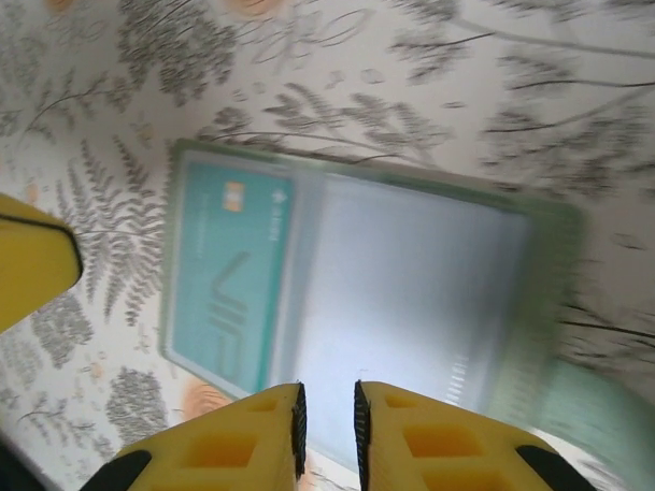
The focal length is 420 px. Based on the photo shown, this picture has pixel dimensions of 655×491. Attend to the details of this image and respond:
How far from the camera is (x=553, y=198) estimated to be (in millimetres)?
111

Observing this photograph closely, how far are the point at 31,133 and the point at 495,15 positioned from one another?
275 mm

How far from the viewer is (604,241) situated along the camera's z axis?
0.106 metres

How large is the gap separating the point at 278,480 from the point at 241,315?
0.377 feet

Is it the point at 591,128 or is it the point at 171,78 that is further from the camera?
the point at 171,78

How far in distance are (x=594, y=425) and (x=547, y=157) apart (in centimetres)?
7.2

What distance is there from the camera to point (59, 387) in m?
0.270

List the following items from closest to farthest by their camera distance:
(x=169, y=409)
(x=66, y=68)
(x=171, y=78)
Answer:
(x=171, y=78)
(x=169, y=409)
(x=66, y=68)

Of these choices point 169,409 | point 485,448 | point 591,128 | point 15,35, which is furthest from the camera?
point 15,35

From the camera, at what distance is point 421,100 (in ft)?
0.419

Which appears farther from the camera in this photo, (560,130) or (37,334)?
(37,334)

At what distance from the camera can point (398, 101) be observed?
0.132 metres

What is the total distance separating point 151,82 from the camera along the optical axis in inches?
7.65

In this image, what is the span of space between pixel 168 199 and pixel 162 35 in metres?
0.074

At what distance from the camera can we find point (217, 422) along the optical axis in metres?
0.072

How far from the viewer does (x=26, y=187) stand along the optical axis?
0.270 m

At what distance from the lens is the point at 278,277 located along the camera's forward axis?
0.156m

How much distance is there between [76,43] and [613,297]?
270mm

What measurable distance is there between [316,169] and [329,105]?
2.2cm

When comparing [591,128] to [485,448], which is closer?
[485,448]

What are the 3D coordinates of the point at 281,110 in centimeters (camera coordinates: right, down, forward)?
(-1.7, -5.1, 15.6)

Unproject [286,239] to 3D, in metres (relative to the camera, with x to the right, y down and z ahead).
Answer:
(-0.015, -0.002, 0.153)

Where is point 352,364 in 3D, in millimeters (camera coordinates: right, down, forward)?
(8, 41, 143)
